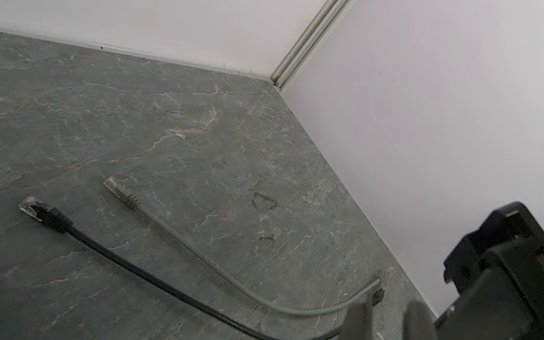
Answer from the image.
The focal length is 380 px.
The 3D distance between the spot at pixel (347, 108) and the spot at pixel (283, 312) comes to 47.7 centimetres.
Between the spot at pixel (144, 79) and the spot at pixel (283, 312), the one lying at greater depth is the spot at pixel (144, 79).
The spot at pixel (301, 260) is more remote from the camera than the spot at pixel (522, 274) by 46.6 centimetres.
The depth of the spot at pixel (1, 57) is 53.7 centimetres.
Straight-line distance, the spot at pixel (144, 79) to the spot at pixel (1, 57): 16.7 centimetres.
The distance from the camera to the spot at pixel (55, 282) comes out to 41.3 centimetres.
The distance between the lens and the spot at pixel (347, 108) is 85.9 centimetres.
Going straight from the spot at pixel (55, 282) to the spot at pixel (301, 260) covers 28.8 centimetres.
